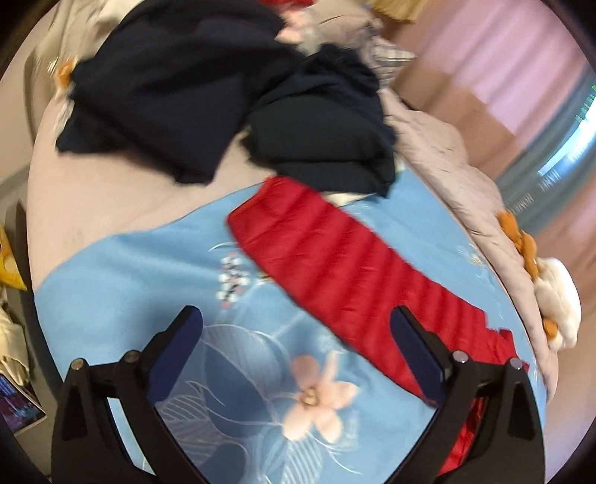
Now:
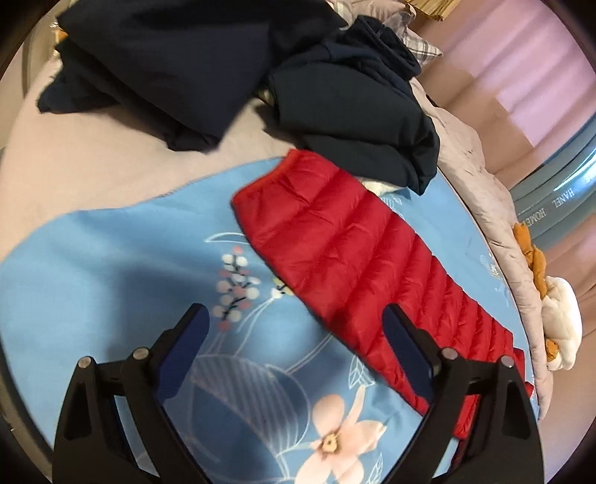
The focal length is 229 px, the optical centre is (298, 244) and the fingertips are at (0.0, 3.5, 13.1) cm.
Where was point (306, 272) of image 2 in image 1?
[282, 265]
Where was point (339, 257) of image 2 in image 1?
[307, 254]
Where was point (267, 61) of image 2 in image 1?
[244, 105]
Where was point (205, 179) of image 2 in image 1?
[206, 206]
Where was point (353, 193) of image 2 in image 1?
[314, 207]
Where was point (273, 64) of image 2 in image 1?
[251, 104]
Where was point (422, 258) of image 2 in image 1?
[379, 250]
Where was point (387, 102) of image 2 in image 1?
[344, 125]
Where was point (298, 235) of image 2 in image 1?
[274, 240]
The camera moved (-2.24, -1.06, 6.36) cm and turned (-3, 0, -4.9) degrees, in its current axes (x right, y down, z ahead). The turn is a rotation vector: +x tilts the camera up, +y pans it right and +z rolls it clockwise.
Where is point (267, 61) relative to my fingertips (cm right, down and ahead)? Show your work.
Match in image 1: (244, 105)
Lens distortion: too large to triangulate
Depth: about 19.6 cm
Right of the camera: about -3.5 cm
Down from the camera: about -20.6 cm
From the fingertips = (right, down, depth) - fingertips = (-3.5, -20.6, 19.6) - (0.0, 3.5, 13.1) = (-3.5, -24.1, 6.5) cm
Would closing now pinch that exact spot? no
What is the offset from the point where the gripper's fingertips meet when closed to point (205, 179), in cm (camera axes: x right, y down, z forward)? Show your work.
Match in image 1: (206, 206)
Lens distortion: small
With the camera's turn undone = (206, 206) rotated by (3, 0, 4.9) degrees = (209, 186)
Shift in y = 186 - 179 = 7 px, too small to triangulate
Depth: about 16.4 cm
Right of the camera: about -7.3 cm
Down from the camera: about -5.1 cm
From the fingertips = (right, down, depth) - fingertips = (-7.3, -5.1, 16.4) - (0.0, 3.5, 13.1) = (-7.3, -8.6, 3.3) cm
Would closing now pinch that exact spot? no
